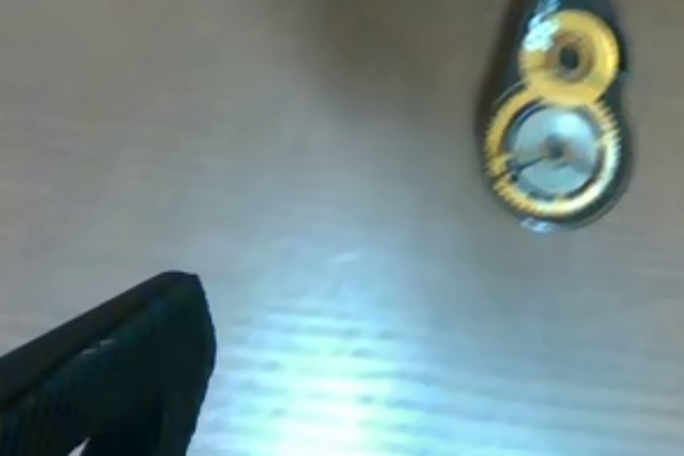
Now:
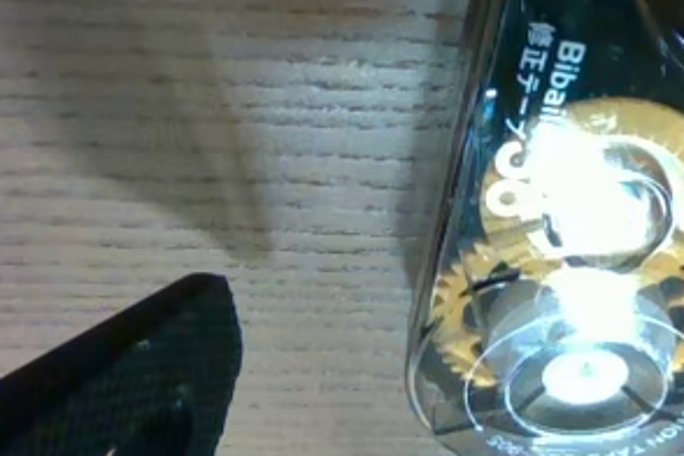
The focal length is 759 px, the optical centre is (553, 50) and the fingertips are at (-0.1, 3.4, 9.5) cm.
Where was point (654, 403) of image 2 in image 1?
[581, 169]
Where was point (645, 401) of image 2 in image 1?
[584, 169]
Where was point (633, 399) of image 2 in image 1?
[572, 164]
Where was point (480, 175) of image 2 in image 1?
[522, 35]
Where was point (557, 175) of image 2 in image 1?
[551, 35]
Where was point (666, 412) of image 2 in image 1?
[593, 176]
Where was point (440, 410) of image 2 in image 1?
[493, 165]
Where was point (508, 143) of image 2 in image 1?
[534, 20]
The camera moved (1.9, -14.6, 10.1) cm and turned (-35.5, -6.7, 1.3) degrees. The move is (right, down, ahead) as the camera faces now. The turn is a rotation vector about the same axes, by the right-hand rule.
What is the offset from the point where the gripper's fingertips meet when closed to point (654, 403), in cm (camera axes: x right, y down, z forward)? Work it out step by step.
Match in image 1: (581, 169)
Lens distortion: small
With the camera's turn undone = (581, 169) rotated by (35.5, 6.7, -1.3) degrees = (679, -334)
Shift in y = -334 − 403 = -737 px
Pixels from centre = -334 − 50 = -384 px
Depth = (focal length × move down − pixels from centre × move ahead) / shift = (759 × (-14.6) − (-384) × 10.1) / (-737) = (-11081.4 − (-3878.4)) / (-737) = -7203 / (-737) = 9.8 cm
Right of the camera = (x − centre x) × depth / focal length = (654 − 553) × 9.8 / 759 = 1.3 cm
Down from the camera = (y − centre y) × depth / focal length = (403 − 50) × 9.8 / 759 = 4.6 cm
Offset = (right, down, depth) − fingertips = (1.3, 4.6, 9.8) − (-0.1, 3.4, 9.5) = (1.4, 1.2, 0.3) cm
Would closing now pinch that exact spot? maybe
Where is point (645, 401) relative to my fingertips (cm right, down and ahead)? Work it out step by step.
Match in image 1: (584, 169)
Lens distortion: small
With the camera's turn undone = (584, 169) rotated by (35.5, 6.7, -1.3) degrees = (682, -334)
Shift in y = -334 − 401 = -735 px
Pixels from centre = -334 − 50 = -384 px
Depth = (focal length × move down − pixels from centre × move ahead) / shift = (759 × (-14.6) − (-384) × 10.1) / (-735) = (-11081.4 − (-3878.4)) / (-735) = -7203 / (-735) = 9.8 cm
Right of the camera = (x − centre x) × depth / focal length = (645 − 553) × 9.8 / 759 = 1.2 cm
Down from the camera = (y − centre y) × depth / focal length = (401 − 50) × 9.8 / 759 = 4.5 cm
Offset = (right, down, depth) − fingertips = (1.2, 4.5, 9.8) − (-0.1, 3.4, 9.5) = (1.3, 1.1, 0.3) cm
Would closing now pinch that exact spot? maybe
